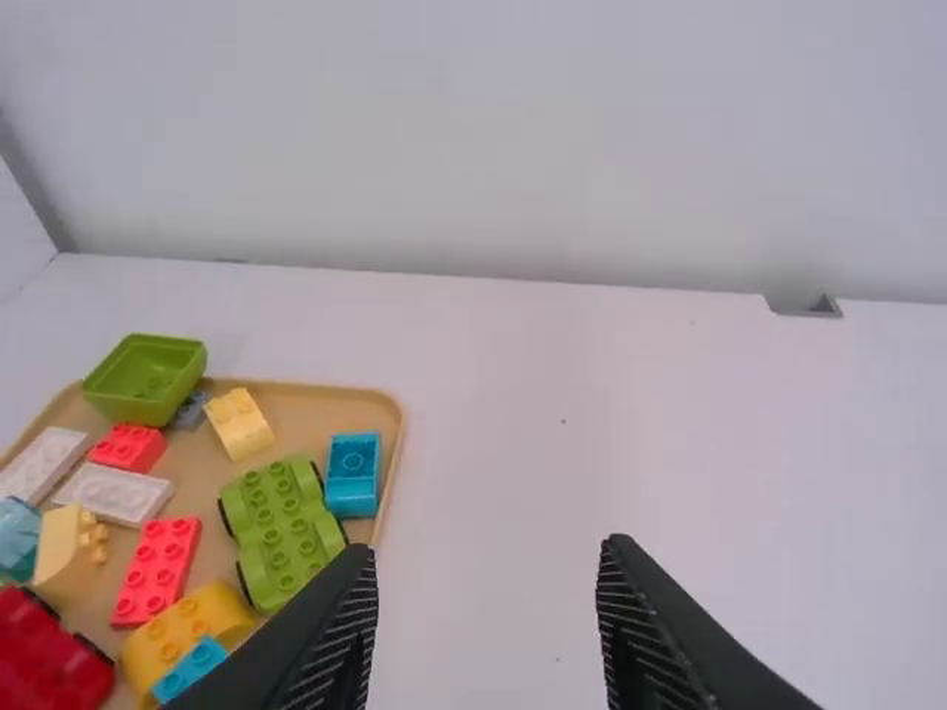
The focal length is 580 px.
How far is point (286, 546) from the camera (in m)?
0.328
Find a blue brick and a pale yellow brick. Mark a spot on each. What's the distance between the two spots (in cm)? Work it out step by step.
Blue brick: pixel (352, 474), depth ≈ 36.9 cm
Pale yellow brick: pixel (238, 422), depth ≈ 40.2 cm
Difference across the image ≈ 9.2 cm
Depth difference = 40.2 - 36.9 = 3.3 cm
Distance = √(difference across the image² + depth difference²) = √(9.2² + 3.3²) = 9.8 cm
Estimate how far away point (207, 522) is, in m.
0.365
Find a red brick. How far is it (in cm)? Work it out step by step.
Location: (156, 571)
Opposite edges: (140, 625), (176, 518)
Size in the image = √((176 - 140)² + (625 - 518)²) = 113 px
True size ≈ 6.1 cm
Distance from the camera = focal length · true size / size in the image = 580 · 6.1 / 113 = 31.3 cm
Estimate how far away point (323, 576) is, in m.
0.078
